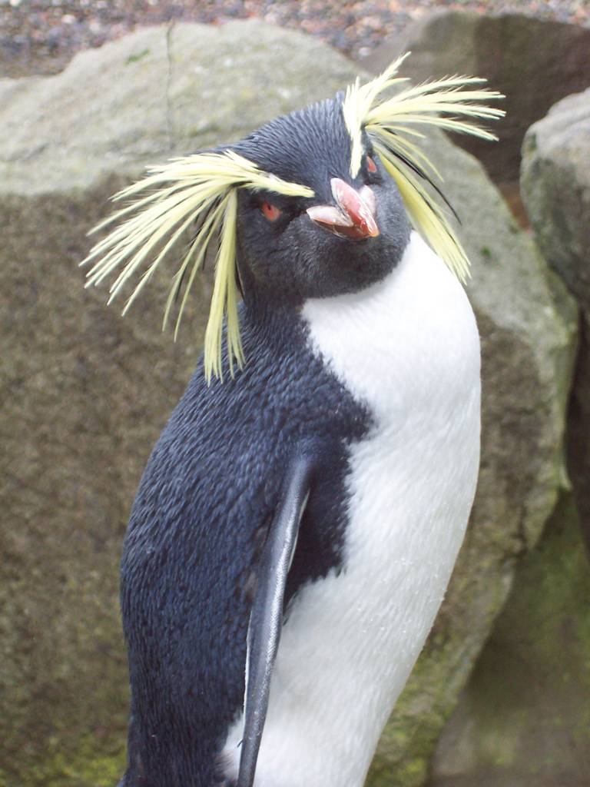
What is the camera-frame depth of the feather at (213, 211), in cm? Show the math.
Edges: (302, 184), (208, 381)
True size across the view ~ 10.3 cm
Size in pixels = sqrt((302 - 208)**2 + (381 - 184)**2) = 218 px
Focal length ~ 2530 px
Depth = focal length * true size / size in pixels = 2530 * 10.3 / 218 = 119.5 cm
